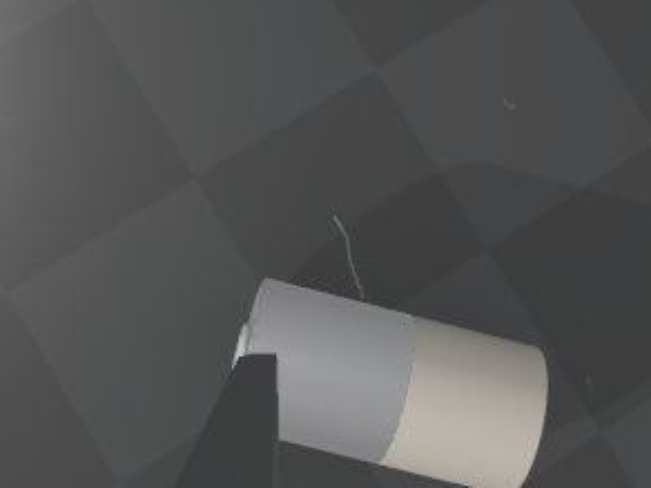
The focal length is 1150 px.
direct distance the battery at (400,388)–the point at (83,179) (centimeters)	7.0
the battery at (400,388) camera range (centimeters)	19.0
the point at (83,179) distance to camera (centimeters)	21.0
the point at (558,219) to the point at (315,237) straight line (centimeters)	4.7
